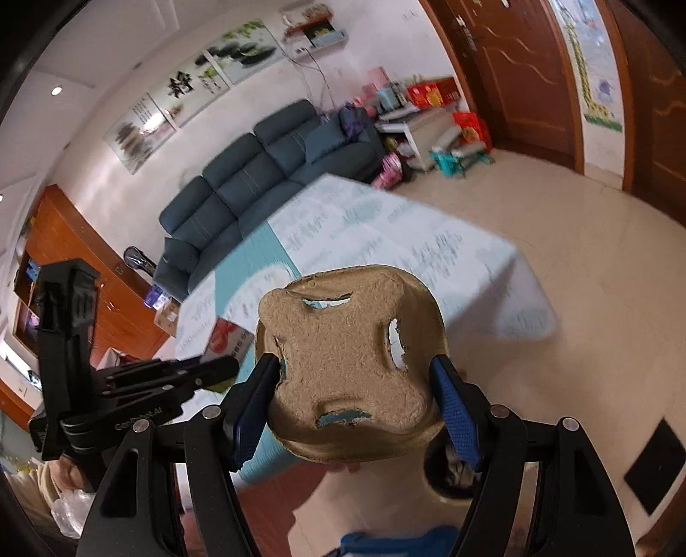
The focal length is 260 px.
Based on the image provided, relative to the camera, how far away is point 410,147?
1.85 m

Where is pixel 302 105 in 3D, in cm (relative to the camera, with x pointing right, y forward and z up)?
(-50.9, 205.4, 185.8)

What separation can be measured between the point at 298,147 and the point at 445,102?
135.4 centimetres

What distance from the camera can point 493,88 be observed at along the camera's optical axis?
4.605 ft

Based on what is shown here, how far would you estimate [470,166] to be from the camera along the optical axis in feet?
5.49

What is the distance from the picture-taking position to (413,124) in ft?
5.26

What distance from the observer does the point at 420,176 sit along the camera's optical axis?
1.89m

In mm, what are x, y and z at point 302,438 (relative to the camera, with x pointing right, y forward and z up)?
(-20, 91, -56)

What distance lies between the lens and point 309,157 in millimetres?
2018

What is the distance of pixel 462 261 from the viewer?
0.32 metres

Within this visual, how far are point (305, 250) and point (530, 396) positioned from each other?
805 millimetres

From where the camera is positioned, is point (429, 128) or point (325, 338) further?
point (429, 128)

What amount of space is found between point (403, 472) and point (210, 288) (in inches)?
34.01

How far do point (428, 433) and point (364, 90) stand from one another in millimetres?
3178

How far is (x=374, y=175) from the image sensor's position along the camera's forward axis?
2.01 metres

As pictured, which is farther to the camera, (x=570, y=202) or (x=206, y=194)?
(x=206, y=194)

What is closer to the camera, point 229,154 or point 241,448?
point 241,448
